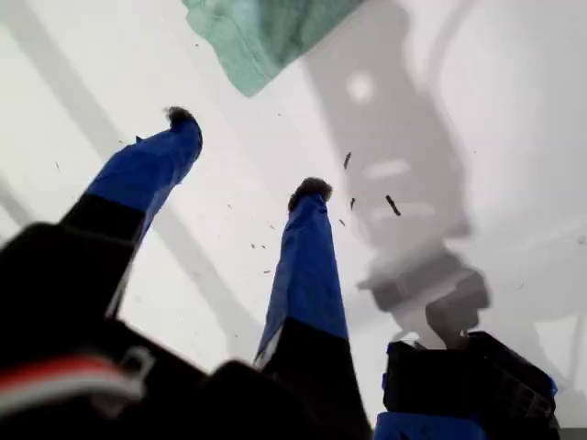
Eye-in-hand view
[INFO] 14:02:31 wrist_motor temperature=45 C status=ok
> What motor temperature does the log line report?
45 C
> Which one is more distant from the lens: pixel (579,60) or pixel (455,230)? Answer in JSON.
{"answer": "pixel (455,230)"}
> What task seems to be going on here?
Probably wiping a surface clean.
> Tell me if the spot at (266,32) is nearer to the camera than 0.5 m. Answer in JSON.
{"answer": true}
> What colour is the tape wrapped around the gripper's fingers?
The tape on the fingers is blue.
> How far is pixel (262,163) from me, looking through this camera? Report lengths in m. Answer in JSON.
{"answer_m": 0.288}
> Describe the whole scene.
A gripper with taped, dark-tipped fingers reaches over a white surface scattered with small dark bits. A folded-looking piece of green fabric lies at the top edge, and shadows fall across the surface. Another dark piece of equipment with blue on it is at the bottom right.
